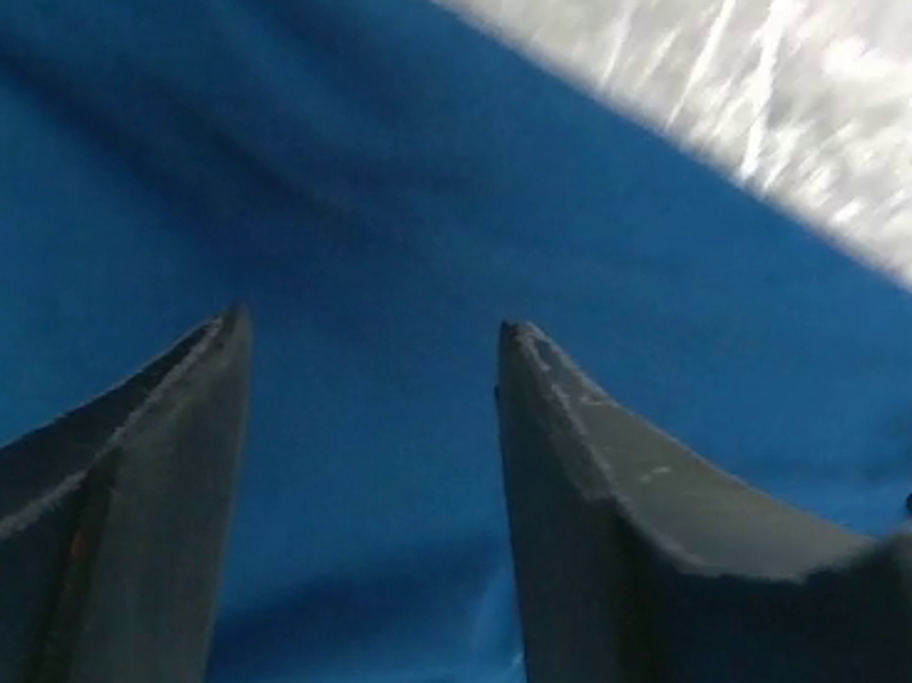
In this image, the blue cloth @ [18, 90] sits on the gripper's left.
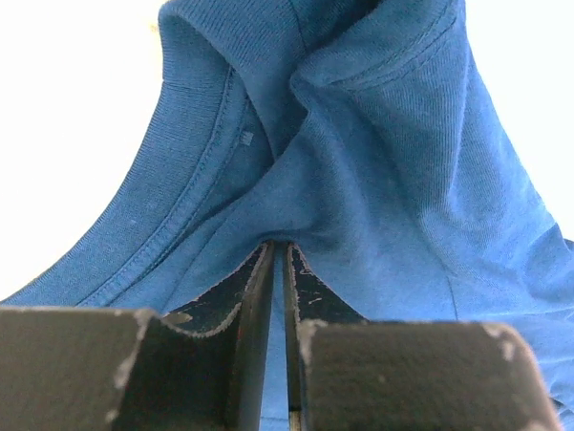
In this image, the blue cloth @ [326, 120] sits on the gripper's right.
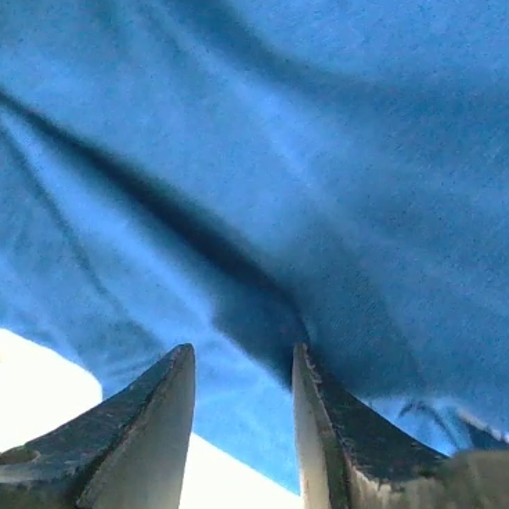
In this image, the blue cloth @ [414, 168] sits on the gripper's right.
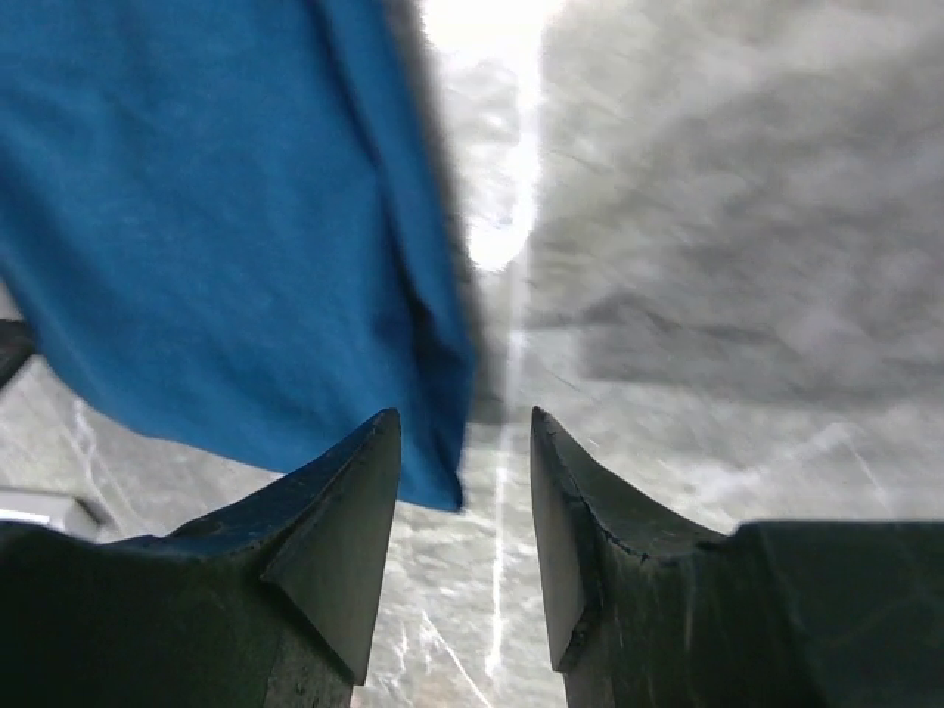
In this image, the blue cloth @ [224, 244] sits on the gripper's left.
